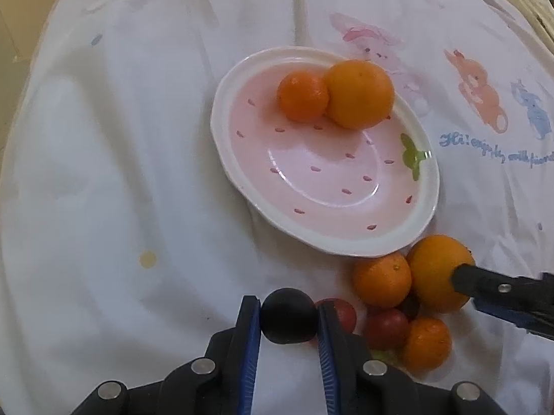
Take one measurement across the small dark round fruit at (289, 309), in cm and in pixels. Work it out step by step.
Real size: about 2.2 cm
Opposite edges: (289, 288), (289, 343)
Size in the image = 343 - 288 = 55 px
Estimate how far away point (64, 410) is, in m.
0.121
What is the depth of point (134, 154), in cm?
17.6
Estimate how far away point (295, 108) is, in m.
0.229
